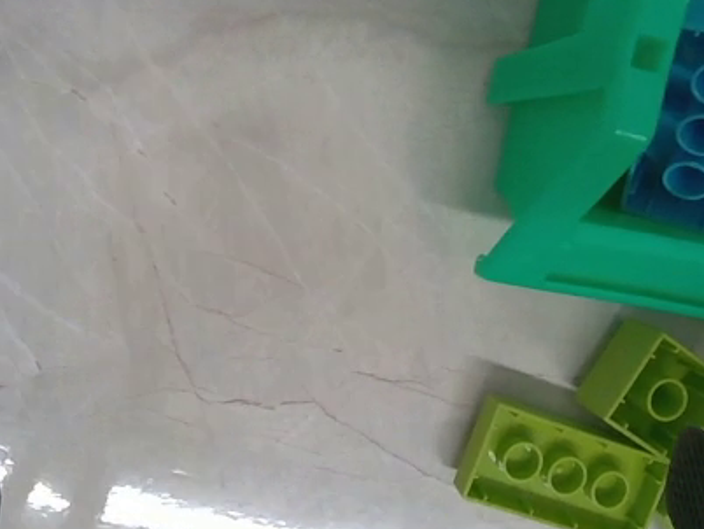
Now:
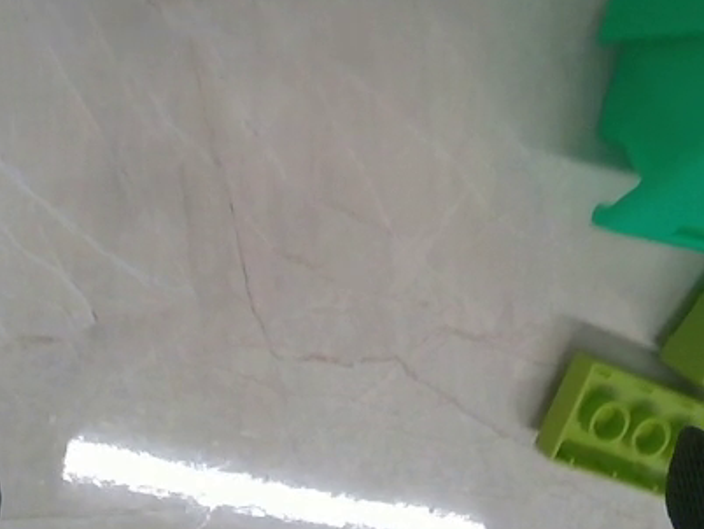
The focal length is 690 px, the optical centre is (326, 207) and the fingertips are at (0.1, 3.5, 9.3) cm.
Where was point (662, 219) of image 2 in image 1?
[529, 266]
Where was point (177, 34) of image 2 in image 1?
[101, 121]
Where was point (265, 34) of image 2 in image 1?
[178, 117]
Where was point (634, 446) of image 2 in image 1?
[551, 484]
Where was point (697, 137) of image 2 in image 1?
[540, 191]
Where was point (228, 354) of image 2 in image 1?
[158, 398]
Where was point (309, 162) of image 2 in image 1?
[223, 225]
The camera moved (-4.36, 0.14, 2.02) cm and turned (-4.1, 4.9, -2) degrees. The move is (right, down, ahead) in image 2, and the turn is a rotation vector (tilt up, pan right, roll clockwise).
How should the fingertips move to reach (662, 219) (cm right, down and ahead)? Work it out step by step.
In image 1: (529, 266)
Lens distortion: small
Without the rotation = (529, 266) rotated by (4.1, -4.9, 2) degrees = (464, 222)
Disparity in x = 464 - 662 = -198 px
Pixels from centre = 464 - 326 = 138 px
Depth = (focal length × move right - pixels from centre × move ahead) / disparity = (690 × (-4.36) - 138 × 2.02) / (-198) = (-3008.4 - 278.76) / (-198) = -3287.16 / (-198) = 16.6 cm
Right of the camera = (x - centre x) × depth / focal length = (662 - 326) × 16.6 / 690 = 8.1 cm
Down from the camera = (y - centre y) × depth / focal length = (219 - 207) × 16.6 / 690 = 0.3 cm
Offset = (right, down, depth) - fingertips = (8.1, 0.3, 16.6) - (0.1, 3.5, 9.3) = (8.0, -3.2, 7.3) cm
Between the fingers? no
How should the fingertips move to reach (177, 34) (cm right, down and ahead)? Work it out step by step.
In image 1: (101, 121)
Lens distortion: small
Without the rotation = (101, 121) rotated by (4.1, -4.9, 2) degrees = (35, 57)
Disparity in x = 35 - 177 = -142 px
Pixels from centre = 35 - 326 = -291 px
Depth = (focal length × move right - pixels from centre × move ahead) / disparity = (690 × (-4.36) - (-291) × 2.02) / (-142) = (-3008.4 - (-587.82)) / (-142) = -2420.58 / (-142) = 17.0 cm
Right of the camera = (x - centre x) × depth / focal length = (177 - 326) × 17.0 / 690 = -3.7 cm
Down from the camera = (y - centre y) × depth / focal length = (34 - 207) × 17.0 / 690 = -4.3 cm
Offset = (right, down, depth) - fingertips = (-3.7, -4.3, 17.0) - (0.1, 3.5, 9.3) = (-3.8, -7.8, 7.7) cm
Between the fingers? no
